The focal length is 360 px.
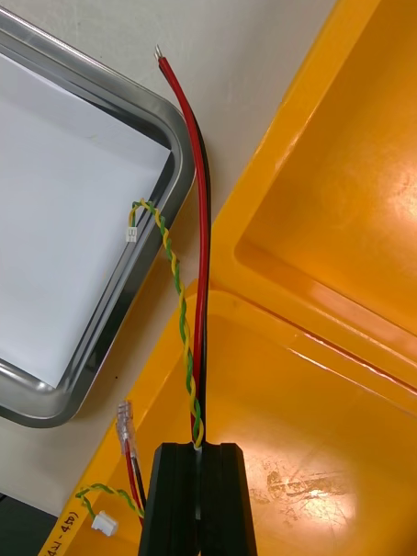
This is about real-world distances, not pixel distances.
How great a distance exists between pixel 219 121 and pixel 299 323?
0.460 ft

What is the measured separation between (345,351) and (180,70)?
0.202 m

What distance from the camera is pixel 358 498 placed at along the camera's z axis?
12.73 inches

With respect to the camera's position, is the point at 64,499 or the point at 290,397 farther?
the point at 64,499

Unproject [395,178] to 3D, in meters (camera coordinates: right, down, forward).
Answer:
(0.127, -0.067, 0.247)

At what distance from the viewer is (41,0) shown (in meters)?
0.220

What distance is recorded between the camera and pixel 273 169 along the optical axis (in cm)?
18.3

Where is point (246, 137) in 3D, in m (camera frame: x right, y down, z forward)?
(0.025, -0.094, 0.242)

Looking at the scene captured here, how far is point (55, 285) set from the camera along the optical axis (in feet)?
0.888

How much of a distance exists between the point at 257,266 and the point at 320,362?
2.62 inches

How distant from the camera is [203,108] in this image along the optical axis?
0.778 feet

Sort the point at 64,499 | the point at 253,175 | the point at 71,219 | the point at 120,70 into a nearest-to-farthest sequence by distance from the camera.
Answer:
the point at 253,175, the point at 120,70, the point at 71,219, the point at 64,499

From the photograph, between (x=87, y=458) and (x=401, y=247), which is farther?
(x=87, y=458)

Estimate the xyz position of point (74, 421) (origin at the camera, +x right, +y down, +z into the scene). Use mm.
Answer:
(-115, 123, 307)

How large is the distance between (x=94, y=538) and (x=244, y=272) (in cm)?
29.5

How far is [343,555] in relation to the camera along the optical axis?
34.3 cm

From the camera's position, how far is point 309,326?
20.8 cm

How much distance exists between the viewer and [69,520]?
0.254 metres

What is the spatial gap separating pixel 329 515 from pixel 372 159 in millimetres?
308

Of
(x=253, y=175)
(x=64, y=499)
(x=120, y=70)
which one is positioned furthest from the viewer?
(x=64, y=499)

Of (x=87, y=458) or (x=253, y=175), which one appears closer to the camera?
(x=253, y=175)

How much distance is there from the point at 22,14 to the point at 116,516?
1.325 ft

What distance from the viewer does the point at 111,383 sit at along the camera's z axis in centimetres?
29.6
